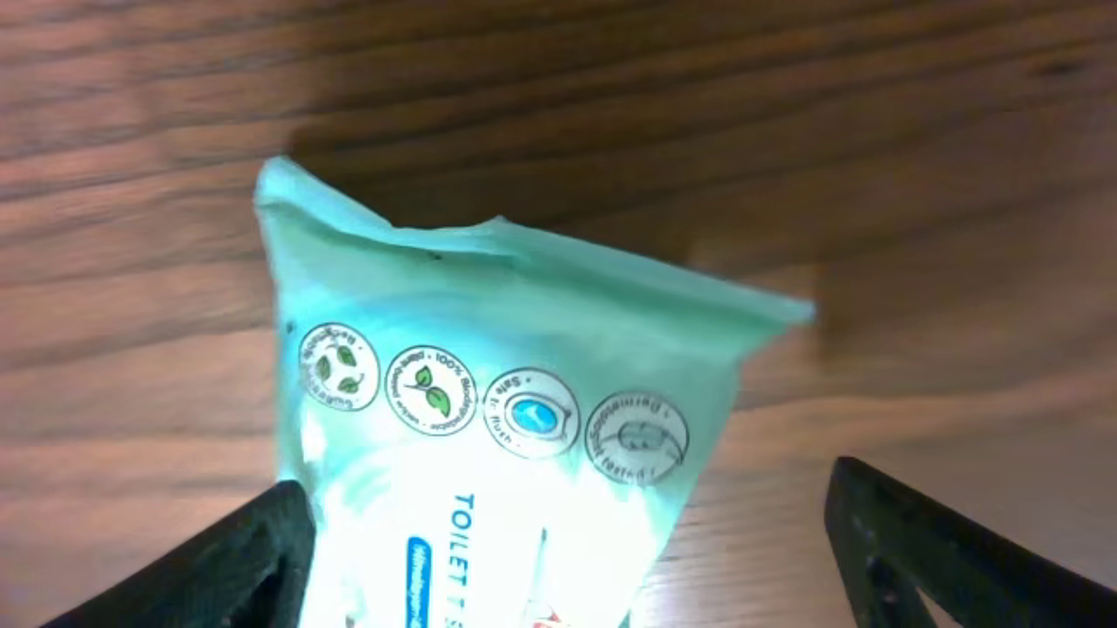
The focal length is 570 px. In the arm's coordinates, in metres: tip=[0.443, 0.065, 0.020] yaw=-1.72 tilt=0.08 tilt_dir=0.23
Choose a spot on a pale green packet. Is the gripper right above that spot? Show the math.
Pale green packet: at (510, 368)
Going straight down, the gripper lands at: (553, 502)
Offset right in the image: about -0.007 m
Offset up in the image: about 0.025 m
Image right, in the arm's axes = (cos(yaw), sin(yaw)) = (cos(-1.72), sin(-1.72)) = (-0.149, -0.989)
Image up, in the arm's axes = (-sin(yaw), cos(yaw)) = (0.989, -0.149)
Move = offset right * image right + offset up * image up = -0.007 * (-0.149, -0.989) + 0.025 * (0.989, -0.149) = (0.026, 0.003) m
Goal = tip + move = (0.443, 0.065) + (0.026, 0.003) = (0.469, 0.068) m
Distance to move = sqrt(0.026^2 + 0.003^2) = 0.026 m
Lined up (within 0.02 m)? 0.026 >= 0.02, so no
